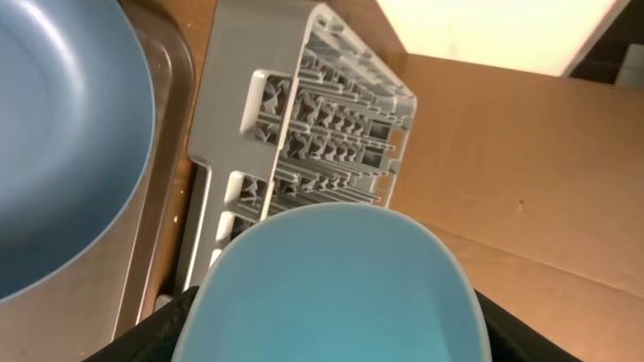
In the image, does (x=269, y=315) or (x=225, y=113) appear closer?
(x=269, y=315)

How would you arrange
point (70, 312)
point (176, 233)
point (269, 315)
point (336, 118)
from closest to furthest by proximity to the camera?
point (269, 315)
point (70, 312)
point (176, 233)
point (336, 118)

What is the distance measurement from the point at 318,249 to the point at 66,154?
239 millimetres

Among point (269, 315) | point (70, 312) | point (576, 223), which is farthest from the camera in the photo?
point (576, 223)

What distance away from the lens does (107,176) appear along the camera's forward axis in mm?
248

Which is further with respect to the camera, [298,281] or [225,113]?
[225,113]

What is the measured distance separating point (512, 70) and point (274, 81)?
700mm

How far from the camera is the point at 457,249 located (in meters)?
0.854

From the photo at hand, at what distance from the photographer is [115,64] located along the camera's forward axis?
229 mm

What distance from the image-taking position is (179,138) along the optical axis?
32.9 centimetres

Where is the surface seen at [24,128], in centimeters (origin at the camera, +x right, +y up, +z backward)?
(-18.9, 3.3, -22.1)

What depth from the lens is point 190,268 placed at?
35.3 centimetres

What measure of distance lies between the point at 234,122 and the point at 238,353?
0.892ft

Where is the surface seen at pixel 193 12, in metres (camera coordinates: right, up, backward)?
(-0.114, 0.150, -0.309)

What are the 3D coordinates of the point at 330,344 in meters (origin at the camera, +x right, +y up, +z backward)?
(0.002, -0.039, -0.084)

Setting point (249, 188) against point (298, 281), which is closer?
point (298, 281)

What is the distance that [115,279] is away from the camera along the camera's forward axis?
0.317 m

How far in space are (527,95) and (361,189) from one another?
45.6cm

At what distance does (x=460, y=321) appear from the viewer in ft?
0.255

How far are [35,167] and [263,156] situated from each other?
16.2 centimetres

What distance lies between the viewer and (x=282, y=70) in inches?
11.98

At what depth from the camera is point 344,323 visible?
0.275 ft
